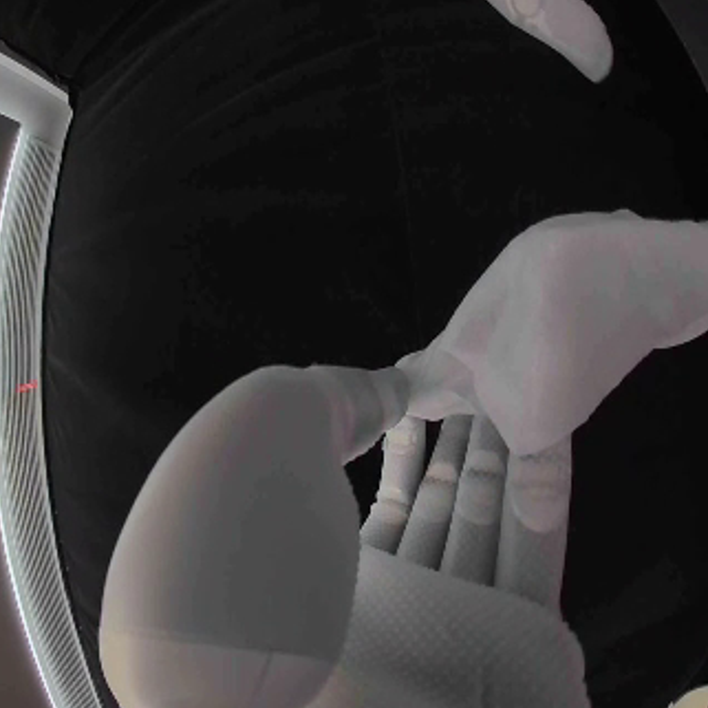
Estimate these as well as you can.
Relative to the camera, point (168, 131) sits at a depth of 67 centimetres.
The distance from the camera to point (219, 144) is 62 centimetres.
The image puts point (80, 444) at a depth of 74 centimetres.
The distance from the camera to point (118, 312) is 69 centimetres.
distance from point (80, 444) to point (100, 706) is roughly 129 centimetres
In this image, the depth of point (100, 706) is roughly 75 centimetres.
